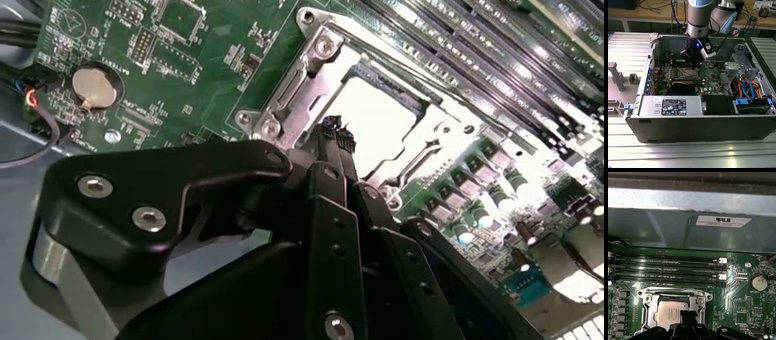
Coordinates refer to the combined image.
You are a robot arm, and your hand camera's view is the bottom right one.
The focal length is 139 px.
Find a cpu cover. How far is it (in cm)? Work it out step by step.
Location: (650, 310)
Opposite edges: (643, 309), (705, 305)
Size in the image = sqrt((705 - 643)**2 + (309 - 305)**2) = 62 px
Real size ~ 8.3 cm
Distance = focal length * real size / size in the image = 139 * 8.3 / 62 = 18.6 cm
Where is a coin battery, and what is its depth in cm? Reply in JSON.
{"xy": [758, 283], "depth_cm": 18.4}
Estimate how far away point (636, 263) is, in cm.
19.1
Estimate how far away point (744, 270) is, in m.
0.191
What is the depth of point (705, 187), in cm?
4.5
